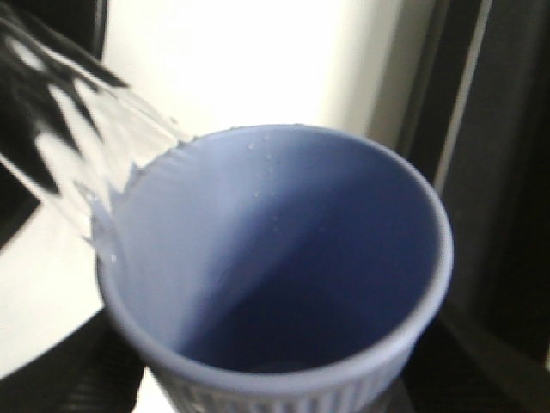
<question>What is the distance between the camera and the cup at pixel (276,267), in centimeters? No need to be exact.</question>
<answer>16 centimeters</answer>
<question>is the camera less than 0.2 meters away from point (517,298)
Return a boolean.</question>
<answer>false</answer>
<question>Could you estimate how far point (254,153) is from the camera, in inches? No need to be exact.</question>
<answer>6 inches</answer>
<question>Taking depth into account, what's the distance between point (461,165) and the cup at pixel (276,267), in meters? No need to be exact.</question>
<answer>0.21 meters</answer>
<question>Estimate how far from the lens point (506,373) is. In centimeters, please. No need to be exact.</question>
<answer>7 centimeters</answer>
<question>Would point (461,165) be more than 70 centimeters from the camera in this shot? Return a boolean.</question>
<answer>false</answer>
